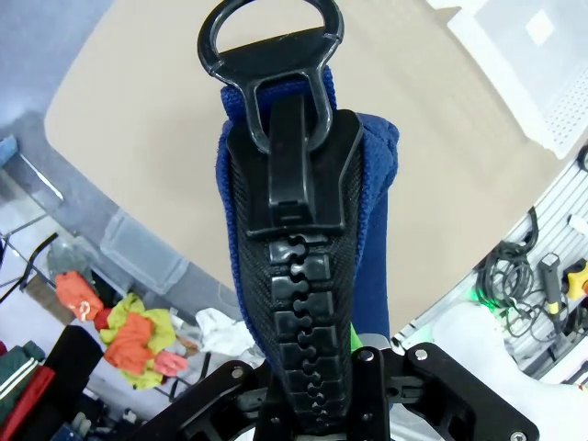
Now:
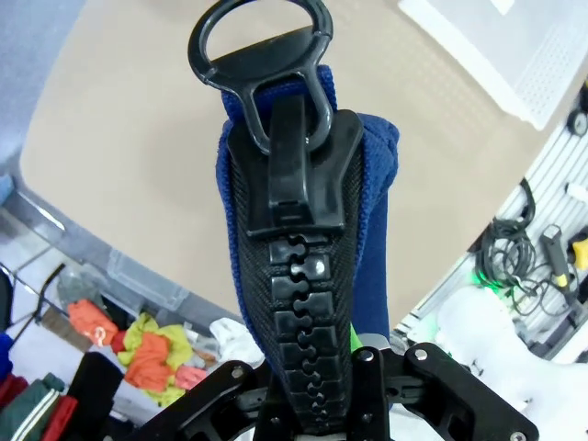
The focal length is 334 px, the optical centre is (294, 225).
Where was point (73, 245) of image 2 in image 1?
[69, 216]
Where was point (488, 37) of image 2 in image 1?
[522, 66]
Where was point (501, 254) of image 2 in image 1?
[500, 275]
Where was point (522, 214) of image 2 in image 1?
[525, 239]
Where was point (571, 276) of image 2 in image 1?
[563, 304]
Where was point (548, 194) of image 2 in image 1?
[551, 223]
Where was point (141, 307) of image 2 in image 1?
[130, 287]
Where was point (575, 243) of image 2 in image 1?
[570, 274]
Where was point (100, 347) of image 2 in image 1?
[83, 322]
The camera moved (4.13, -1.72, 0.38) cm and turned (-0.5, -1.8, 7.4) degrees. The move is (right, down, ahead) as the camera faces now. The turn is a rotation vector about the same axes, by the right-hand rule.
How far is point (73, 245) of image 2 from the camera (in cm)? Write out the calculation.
Match in image 1: (69, 216)
Lens distortion: too large to triangulate
Depth ~ 136.7 cm
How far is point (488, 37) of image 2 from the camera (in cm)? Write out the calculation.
Match in image 1: (522, 66)
Lens distortion: too large to triangulate
Depth ~ 31.3 cm
